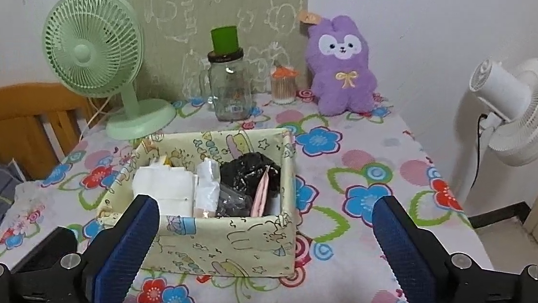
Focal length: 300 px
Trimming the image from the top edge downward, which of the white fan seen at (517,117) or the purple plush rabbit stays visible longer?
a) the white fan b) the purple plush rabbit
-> a
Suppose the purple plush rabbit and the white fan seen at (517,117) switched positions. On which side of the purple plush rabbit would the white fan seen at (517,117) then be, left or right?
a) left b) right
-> a
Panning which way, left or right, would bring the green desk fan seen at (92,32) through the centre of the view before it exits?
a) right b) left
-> b
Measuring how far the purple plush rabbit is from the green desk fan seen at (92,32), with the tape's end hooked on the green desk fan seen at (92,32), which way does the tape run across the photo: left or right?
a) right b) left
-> a
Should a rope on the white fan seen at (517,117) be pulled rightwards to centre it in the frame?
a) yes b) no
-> b
